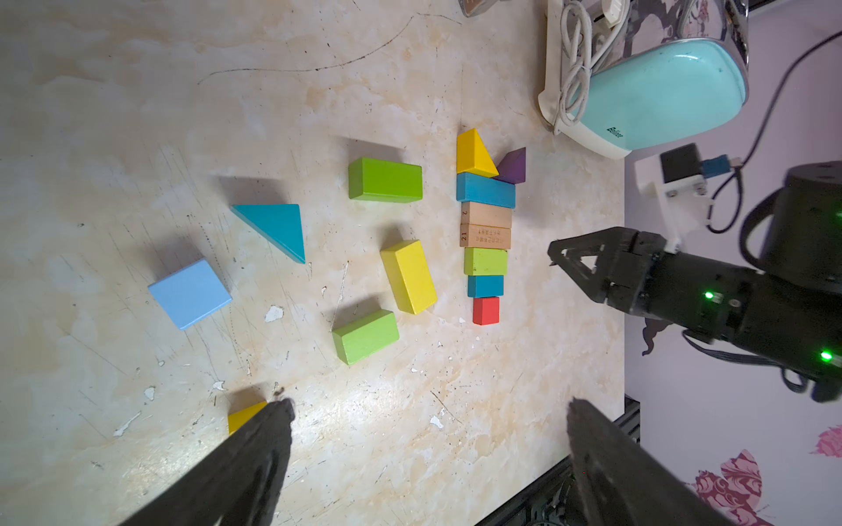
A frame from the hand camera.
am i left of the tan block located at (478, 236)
yep

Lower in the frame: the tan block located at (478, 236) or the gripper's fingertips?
the gripper's fingertips

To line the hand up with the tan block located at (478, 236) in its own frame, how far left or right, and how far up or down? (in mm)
63 mm right, 50 mm down

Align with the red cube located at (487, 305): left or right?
right

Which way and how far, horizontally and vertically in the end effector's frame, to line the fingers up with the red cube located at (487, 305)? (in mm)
75 mm right, 122 mm down

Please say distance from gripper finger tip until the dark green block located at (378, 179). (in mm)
191 mm

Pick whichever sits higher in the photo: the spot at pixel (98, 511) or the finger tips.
the finger tips

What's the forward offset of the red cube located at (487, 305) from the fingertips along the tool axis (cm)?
22.1 cm

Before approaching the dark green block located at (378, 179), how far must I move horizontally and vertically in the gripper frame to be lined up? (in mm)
38 mm left, 27 mm up

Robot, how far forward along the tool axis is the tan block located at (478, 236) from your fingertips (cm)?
24.9 cm

